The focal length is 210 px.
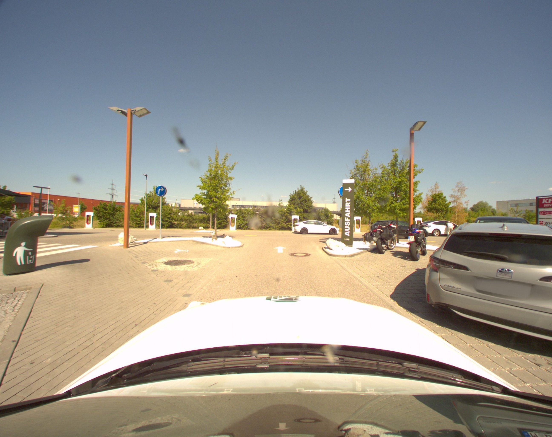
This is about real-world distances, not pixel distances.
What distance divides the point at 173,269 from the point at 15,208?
4478 centimetres

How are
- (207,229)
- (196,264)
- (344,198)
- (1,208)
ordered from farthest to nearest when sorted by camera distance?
1. (1,208)
2. (207,229)
3. (344,198)
4. (196,264)

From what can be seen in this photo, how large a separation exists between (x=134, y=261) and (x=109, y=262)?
0.61 meters

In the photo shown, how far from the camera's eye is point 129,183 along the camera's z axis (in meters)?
8.82

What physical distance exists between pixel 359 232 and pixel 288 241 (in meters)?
13.7

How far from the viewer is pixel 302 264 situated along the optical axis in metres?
6.44

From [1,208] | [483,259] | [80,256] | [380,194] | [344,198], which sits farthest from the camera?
[1,208]

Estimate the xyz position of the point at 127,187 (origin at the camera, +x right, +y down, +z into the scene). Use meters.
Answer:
(-6.49, -1.25, 8.77)

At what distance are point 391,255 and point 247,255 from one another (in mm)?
5405

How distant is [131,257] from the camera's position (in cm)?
717

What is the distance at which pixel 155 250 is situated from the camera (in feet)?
28.5

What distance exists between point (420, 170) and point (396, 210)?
2.57m

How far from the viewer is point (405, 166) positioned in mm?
11152

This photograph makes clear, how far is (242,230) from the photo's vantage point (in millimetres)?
23214

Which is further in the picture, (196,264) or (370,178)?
(370,178)

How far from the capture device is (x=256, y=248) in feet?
30.7

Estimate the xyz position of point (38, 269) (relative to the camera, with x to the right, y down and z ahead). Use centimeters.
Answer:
(-594, 127, 508)

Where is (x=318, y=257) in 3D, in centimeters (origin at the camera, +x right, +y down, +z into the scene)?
(137, 141, 738)

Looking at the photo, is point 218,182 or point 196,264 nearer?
point 196,264

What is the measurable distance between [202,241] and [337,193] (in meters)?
7.88

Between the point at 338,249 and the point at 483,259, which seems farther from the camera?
the point at 338,249

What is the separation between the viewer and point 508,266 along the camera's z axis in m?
2.39

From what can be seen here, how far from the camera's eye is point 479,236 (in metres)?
2.86
